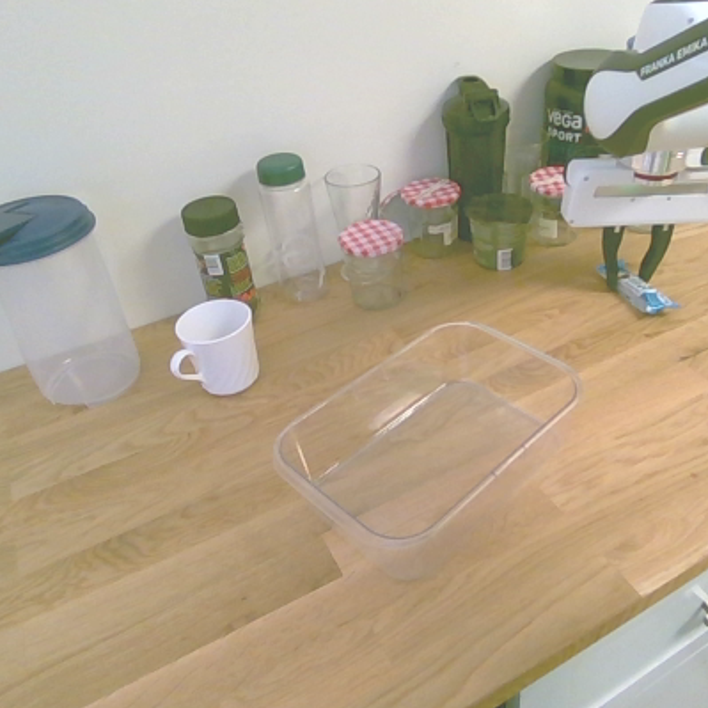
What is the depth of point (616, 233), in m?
0.859
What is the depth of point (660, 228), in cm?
85.8
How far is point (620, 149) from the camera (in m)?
0.659
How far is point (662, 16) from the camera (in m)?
0.698
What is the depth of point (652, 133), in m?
0.636
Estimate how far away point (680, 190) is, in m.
0.825
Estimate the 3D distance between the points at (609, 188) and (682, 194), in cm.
8.9
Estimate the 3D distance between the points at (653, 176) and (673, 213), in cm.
6.6
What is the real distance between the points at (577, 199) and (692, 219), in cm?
14.9
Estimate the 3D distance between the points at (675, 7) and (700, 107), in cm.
18.7
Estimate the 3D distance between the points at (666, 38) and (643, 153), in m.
0.136
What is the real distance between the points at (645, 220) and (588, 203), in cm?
7.7
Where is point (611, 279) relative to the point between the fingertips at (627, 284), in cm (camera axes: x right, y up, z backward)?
-2.6, 0.5, 1.9
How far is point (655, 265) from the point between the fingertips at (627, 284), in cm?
4.6
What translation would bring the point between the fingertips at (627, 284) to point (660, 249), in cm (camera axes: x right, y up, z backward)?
3.0, 4.2, 4.1
